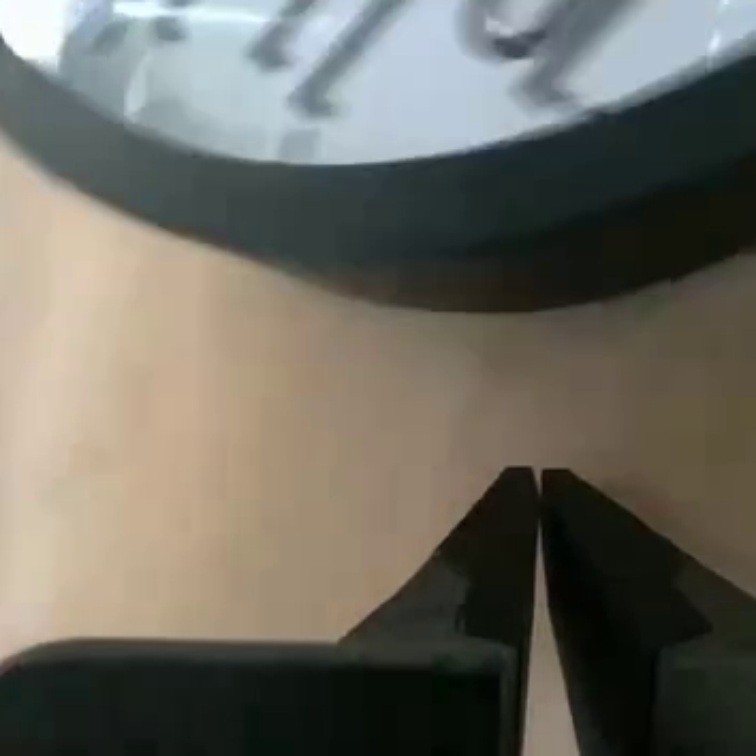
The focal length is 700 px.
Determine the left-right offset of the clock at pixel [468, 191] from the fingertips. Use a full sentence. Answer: The left/right displacement of the clock at pixel [468, 191] relative to the tool tip is 1.0 cm to the left.
